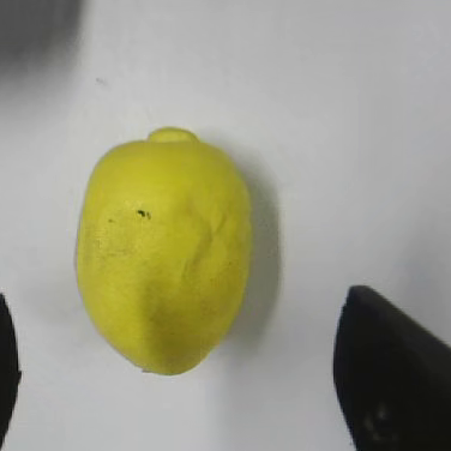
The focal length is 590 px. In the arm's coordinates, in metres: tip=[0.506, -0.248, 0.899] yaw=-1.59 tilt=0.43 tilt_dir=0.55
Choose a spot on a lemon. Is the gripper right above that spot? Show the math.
Lemon: at (164, 252)
Going straight down, the gripper lands at: (219, 288)
Gap right in the image ≈ -0.015 m
Gap up in the image ≈ 0.012 m
Image right, in the arm's axes = (cos(yaw), sin(yaw)) = (cos(-1.59), sin(-1.59)) = (-0.019, -1.000)
Image up, in the arm's axes = (-sin(yaw), cos(yaw)) = (1.000, -0.019)
Move = gap right · image right + gap up · image up = -0.015 · (-0.019, -1.000) + 0.012 · (1.000, -0.019) = (0.012, 0.015) m
Target = tip + move = (0.506, -0.248) + (0.012, 0.015) = (0.518, -0.233) m
Length of the move = √(0.012² + 0.015²) = 0.019 m
Lined up (within 0.02 m)? 0.019 < 0.02, so yes
